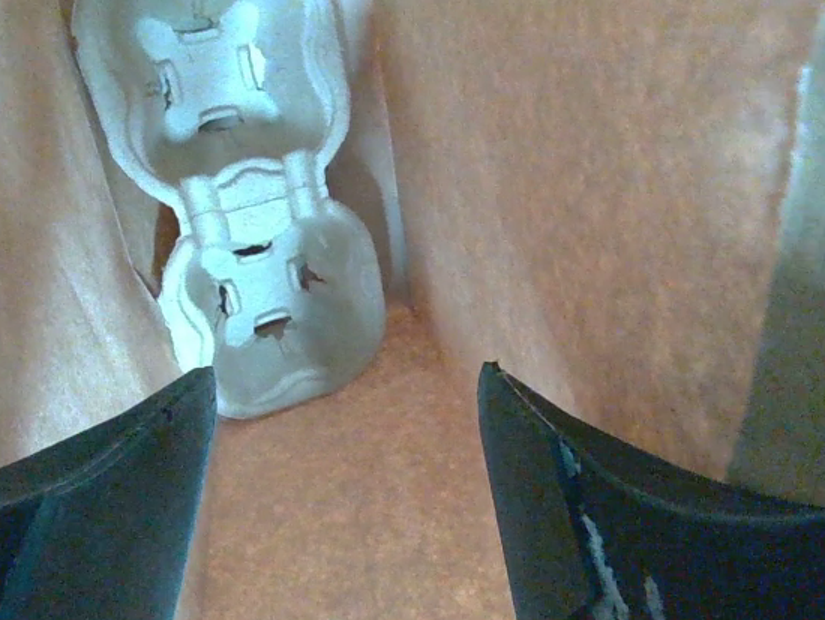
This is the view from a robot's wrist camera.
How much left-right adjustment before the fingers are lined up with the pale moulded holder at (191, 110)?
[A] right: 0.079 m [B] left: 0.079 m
B
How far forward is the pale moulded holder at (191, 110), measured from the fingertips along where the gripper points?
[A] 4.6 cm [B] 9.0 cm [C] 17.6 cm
C
